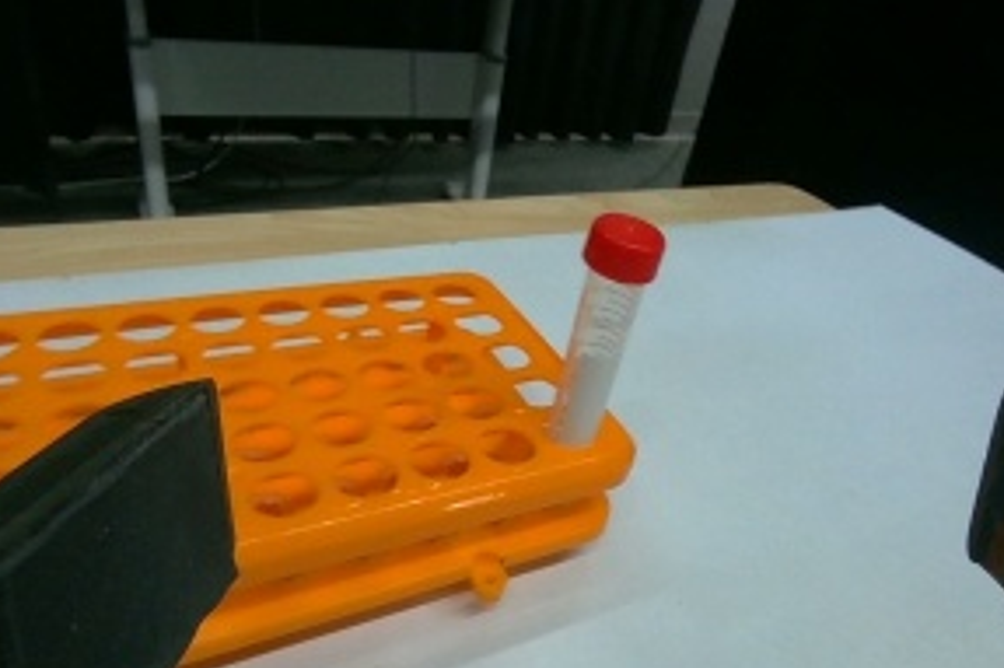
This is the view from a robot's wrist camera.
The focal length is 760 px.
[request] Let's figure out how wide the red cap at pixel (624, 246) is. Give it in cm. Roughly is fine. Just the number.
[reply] 2
